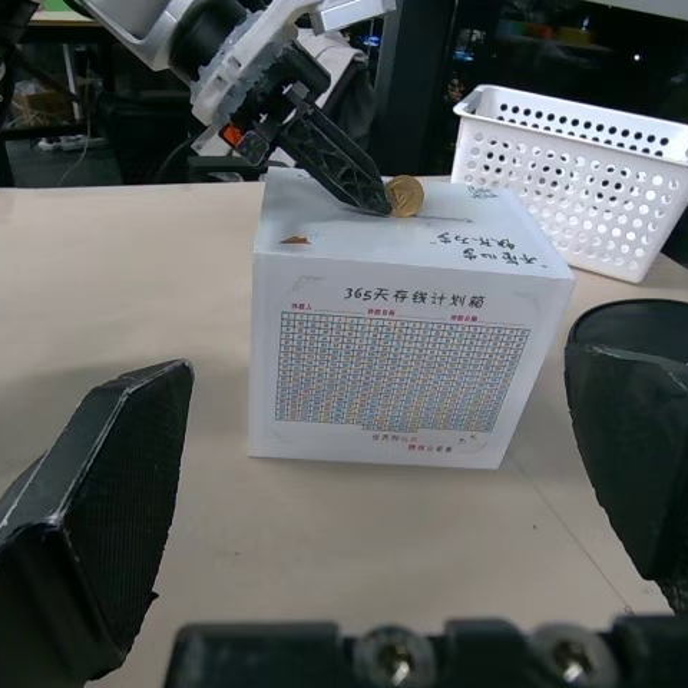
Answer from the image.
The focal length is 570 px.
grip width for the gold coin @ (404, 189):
2 centimetres
